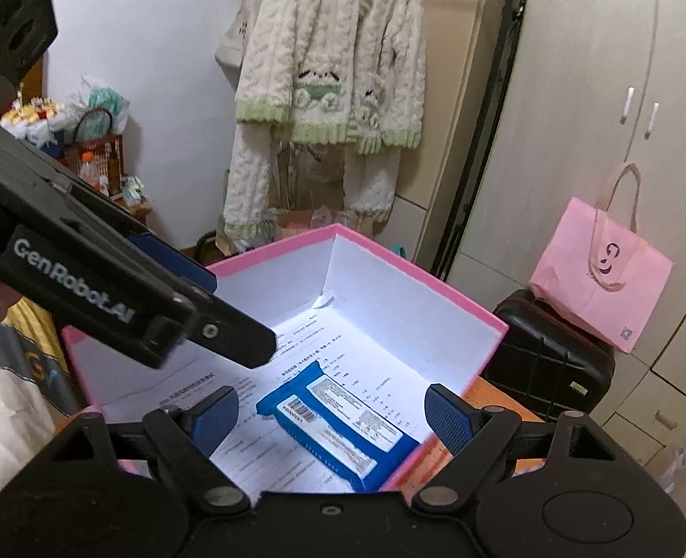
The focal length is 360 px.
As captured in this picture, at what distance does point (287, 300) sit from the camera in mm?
388

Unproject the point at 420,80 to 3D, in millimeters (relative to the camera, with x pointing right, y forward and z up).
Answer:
(229, 943, 588)

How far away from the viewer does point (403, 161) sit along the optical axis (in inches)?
47.41

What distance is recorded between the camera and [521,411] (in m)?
0.362

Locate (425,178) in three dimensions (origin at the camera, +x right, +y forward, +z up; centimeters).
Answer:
(27.7, 117.7, 34.1)

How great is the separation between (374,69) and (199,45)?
0.719 meters

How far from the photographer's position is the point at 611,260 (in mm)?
691

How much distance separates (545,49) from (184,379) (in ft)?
3.415

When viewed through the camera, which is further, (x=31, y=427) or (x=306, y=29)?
(x=306, y=29)

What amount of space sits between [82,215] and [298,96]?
845 mm

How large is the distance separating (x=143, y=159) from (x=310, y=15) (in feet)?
2.849

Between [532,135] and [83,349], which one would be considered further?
[532,135]

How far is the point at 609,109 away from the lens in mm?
646

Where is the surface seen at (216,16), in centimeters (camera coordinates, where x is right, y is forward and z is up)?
(-46.5, 105.7, 101.7)

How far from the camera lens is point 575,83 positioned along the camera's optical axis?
680mm

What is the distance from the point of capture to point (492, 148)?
889 mm

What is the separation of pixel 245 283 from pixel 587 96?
3.003 ft

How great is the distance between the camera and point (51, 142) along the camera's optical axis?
0.753 m

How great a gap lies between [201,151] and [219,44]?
0.462 metres

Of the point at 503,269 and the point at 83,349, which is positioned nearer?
the point at 83,349

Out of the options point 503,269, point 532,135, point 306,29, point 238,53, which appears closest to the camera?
point 306,29

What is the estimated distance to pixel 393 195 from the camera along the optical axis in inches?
50.41

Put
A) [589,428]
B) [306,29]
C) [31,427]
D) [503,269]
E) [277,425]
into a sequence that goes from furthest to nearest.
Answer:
[503,269] > [306,29] > [31,427] > [277,425] > [589,428]
